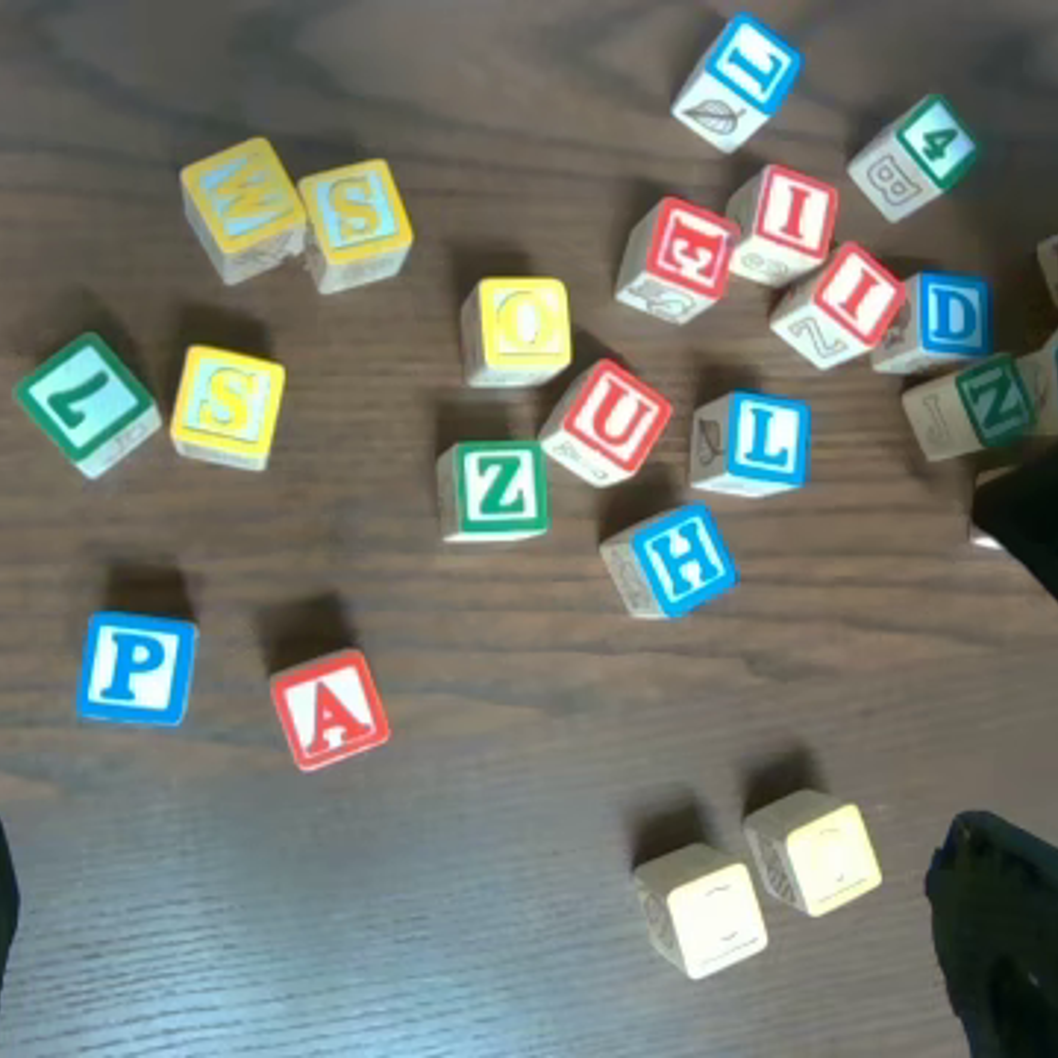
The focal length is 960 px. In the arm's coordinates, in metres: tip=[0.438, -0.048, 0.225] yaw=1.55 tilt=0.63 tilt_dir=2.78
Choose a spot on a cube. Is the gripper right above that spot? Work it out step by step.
Cube: at (83, 398)
Going straight down, the gripper lands at: (305, 725)
Gap right in the image ≈ -0.068 m
Gap up in the image ≈ 0.097 m
Image right, in the arm's axes = (cos(yaw), sin(yaw)) = (cos(1.55), sin(1.55)) = (0.021, 1.000)
Image up, in the arm's axes = (-sin(yaw), cos(yaw)) = (-1.000, 0.021)
Move = gap right × image right + gap up × image up = -0.068 × (0.021, 1.000) + 0.097 × (-1.000, 0.021) = (-0.098, -0.066) m
Target = tip + move = (0.438, -0.048) + (-0.098, -0.066) = (0.340, -0.114) m
Distance to move = √((-0.098)² + (-0.066)²) = 0.118 m
Lined up (within 0.02 m)? 0.118 ≥ 0.02, so no
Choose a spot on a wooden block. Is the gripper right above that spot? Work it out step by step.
Wooden block: at (245, 216)
Going straight down, the gripper lands at: (305, 725)
Gap right in the image ≈ -0.023 m
Gap up in the image ≈ 0.158 m
Image right, in the arm's axes = (cos(yaw), sin(yaw)) = (cos(1.55), sin(1.55)) = (0.021, 1.000)
Image up, in the arm's axes = (-sin(yaw), cos(yaw)) = (-1.000, 0.021)
Move = gap right × image right + gap up × image up = -0.023 × (0.021, 1.000) + 0.158 × (-1.000, 0.021) = (-0.158, -0.020) m
Target = tip + move = (0.438, -0.048) + (-0.158, -0.020) = (0.280, -0.068) m
Distance to move = √((-0.158)² + (-0.020)²) = 0.159 m
Lined up (within 0.02 m)? 0.159 ≥ 0.02, so no
